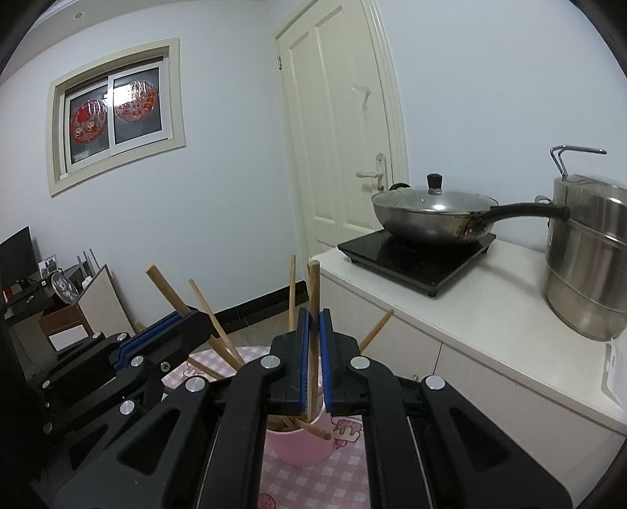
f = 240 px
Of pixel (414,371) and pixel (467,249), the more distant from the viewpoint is pixel (467,249).
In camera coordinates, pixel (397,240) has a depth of 0.56 m.
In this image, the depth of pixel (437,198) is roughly 0.52 m.
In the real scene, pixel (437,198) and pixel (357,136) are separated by 0.62 m, point to point.
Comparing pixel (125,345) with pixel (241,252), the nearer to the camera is pixel (125,345).
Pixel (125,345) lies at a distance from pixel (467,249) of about 0.58 m.
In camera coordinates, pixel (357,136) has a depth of 0.98 m.
